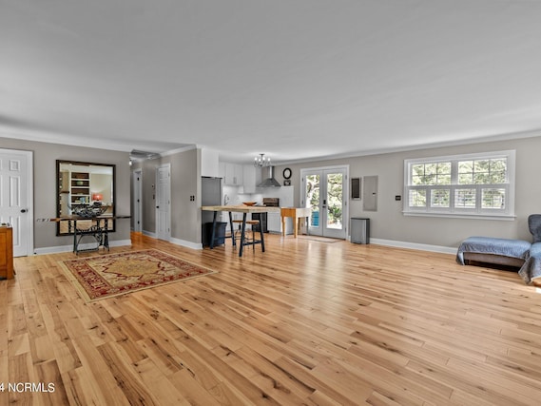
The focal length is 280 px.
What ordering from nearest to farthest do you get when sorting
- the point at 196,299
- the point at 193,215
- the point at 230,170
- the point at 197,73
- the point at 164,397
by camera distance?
the point at 164,397
the point at 197,73
the point at 196,299
the point at 193,215
the point at 230,170

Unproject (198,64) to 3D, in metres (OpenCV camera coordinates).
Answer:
(-0.62, -1.20, 2.41)

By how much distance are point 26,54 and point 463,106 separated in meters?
4.56

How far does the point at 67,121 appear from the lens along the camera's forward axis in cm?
429

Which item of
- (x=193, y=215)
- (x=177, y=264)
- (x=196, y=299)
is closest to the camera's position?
(x=196, y=299)

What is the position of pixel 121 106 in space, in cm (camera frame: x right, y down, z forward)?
(-188, -122, 352)

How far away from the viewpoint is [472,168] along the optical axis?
5.49 meters

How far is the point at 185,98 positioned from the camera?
3253mm

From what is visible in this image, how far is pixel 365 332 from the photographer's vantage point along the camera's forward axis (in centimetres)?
238

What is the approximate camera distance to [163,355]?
2.03 metres

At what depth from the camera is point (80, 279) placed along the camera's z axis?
3.84 meters

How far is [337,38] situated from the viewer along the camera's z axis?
2006mm

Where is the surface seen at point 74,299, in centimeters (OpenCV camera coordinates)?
(-218, 107, 311)

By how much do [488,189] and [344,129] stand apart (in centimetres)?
313

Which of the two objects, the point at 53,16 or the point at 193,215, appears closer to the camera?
the point at 53,16

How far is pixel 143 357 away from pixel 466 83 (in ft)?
12.3

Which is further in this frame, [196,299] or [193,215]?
[193,215]

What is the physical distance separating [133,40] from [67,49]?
1.96 ft

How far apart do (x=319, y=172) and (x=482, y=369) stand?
6.62 meters

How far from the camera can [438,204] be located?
19.3 feet

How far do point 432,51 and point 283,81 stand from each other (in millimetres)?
1281

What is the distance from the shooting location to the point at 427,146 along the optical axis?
19.5 ft

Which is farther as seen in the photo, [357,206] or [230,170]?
[230,170]
